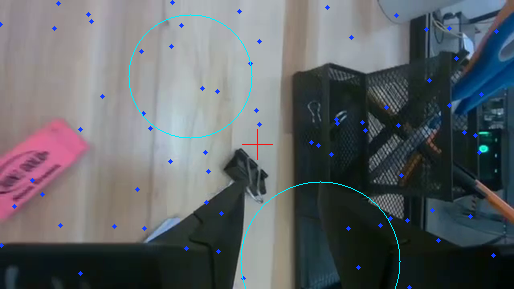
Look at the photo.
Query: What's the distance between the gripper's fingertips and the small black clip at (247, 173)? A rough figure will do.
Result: 75 millimeters
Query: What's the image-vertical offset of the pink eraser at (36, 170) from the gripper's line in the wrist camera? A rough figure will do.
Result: 2 millimeters up
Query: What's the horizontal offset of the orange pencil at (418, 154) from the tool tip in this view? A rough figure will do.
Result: 114 millimeters to the right
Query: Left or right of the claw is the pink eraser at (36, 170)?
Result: left
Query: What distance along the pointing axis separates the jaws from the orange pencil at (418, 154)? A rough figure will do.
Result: 92 millimeters
